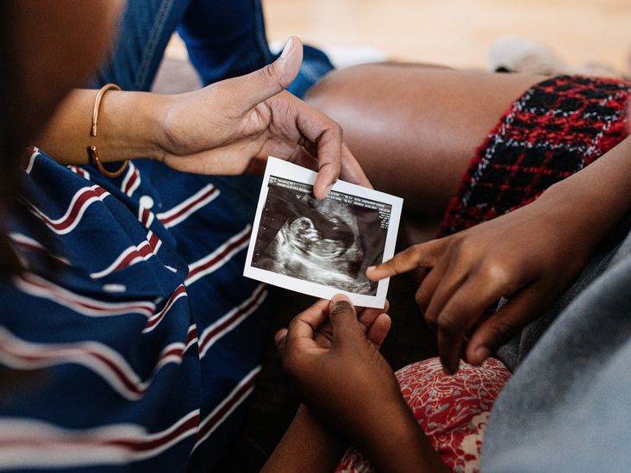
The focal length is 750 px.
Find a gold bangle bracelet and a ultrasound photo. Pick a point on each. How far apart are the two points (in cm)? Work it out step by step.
Gold bangle bracelet: at (94, 121), depth ≈ 54.3 cm
Ultrasound photo: at (321, 235), depth ≈ 53.5 cm
Gap in the image plane ≈ 18.4 cm
Depth gap = 54.3 − 53.5 = 0.8 cm
Total distance = √(gap in the image plane² + depth gap²) = √(18.4² + 0.8²) = 18.4 cm
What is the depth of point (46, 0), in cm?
31.1
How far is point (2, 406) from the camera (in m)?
0.352
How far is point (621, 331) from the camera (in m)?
0.372
